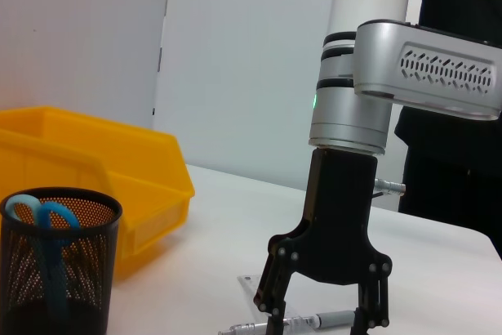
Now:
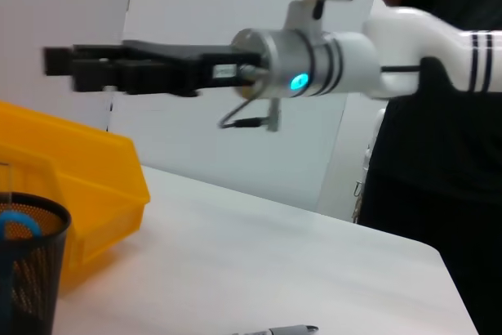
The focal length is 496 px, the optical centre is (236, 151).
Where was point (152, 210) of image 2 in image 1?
[197, 205]
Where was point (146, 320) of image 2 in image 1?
[196, 307]
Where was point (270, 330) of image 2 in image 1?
[317, 315]
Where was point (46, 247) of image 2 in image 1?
[100, 235]
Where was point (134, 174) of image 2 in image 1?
[178, 169]
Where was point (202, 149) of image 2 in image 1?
[244, 145]
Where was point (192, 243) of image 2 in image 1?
[237, 235]
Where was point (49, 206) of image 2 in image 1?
[101, 199]
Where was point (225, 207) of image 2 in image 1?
[269, 200]
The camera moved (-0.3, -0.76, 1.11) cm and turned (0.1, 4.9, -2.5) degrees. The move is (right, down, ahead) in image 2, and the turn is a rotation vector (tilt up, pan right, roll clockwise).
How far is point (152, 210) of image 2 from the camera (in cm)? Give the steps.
Same point in image 1: (197, 205)
Lens distortion: small
With the camera's turn undone = (197, 205) rotated by (-0.1, -4.9, 2.5) degrees = (152, 204)
Disparity in y = 204 - 210 = -6 px, too small to triangulate
Estimated depth ≈ 68.0 cm
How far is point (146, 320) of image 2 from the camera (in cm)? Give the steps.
Same point in image 1: (196, 307)
Lens distortion: small
With the camera's turn undone = (196, 307) rotated by (-0.1, -4.9, 2.5) degrees = (146, 307)
Disparity in y = 307 - 320 = -13 px
Pixels from centre = 307 - 151 = 156 px
Depth = (focal length · move down - pixels from centre · move ahead) / disparity = (496 · (-0.76) - 156 · 1.11) / (-13) = (-376.96 - 173.16) / (-13) = -550.12 / (-13) = 42.3 cm
